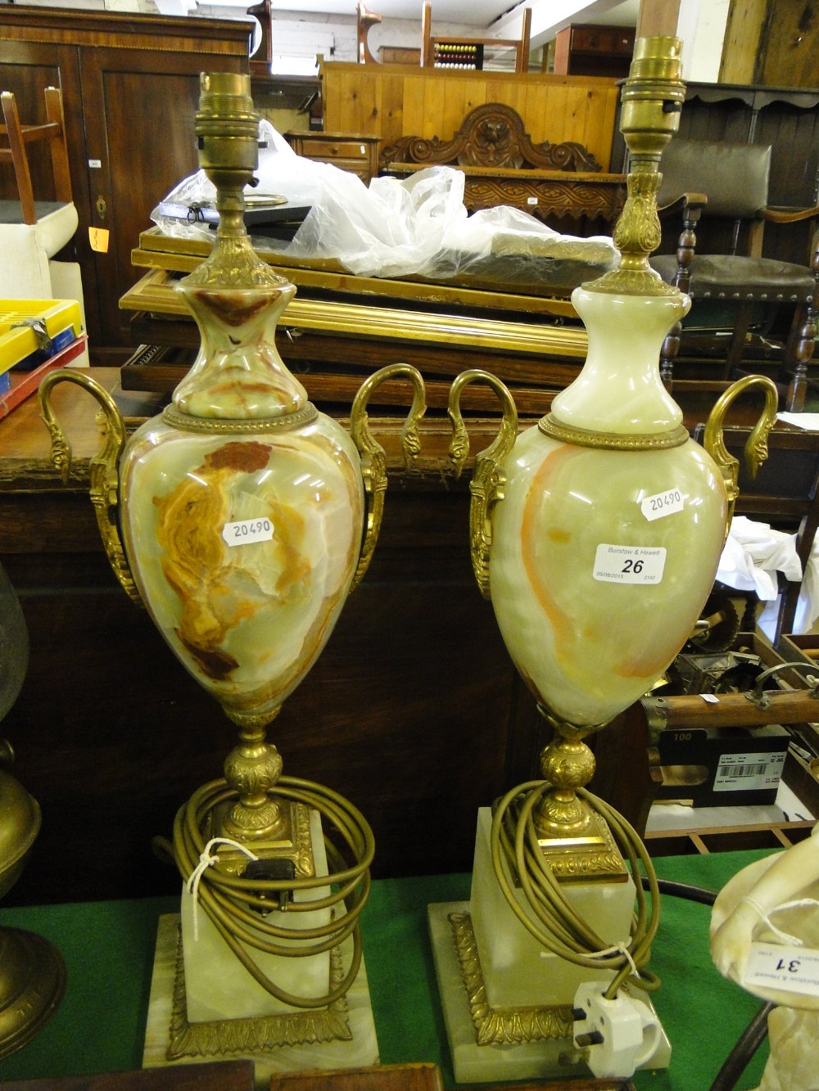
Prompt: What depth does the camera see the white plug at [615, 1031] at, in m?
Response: about 0.759 metres

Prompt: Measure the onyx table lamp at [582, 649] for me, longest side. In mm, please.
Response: about 589 millimetres

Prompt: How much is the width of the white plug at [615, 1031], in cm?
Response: about 4.8 centimetres

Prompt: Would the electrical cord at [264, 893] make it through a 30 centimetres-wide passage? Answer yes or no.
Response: yes

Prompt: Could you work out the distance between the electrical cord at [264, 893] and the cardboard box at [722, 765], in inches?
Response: about 16.9 inches

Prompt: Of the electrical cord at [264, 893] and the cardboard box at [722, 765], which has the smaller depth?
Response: the electrical cord

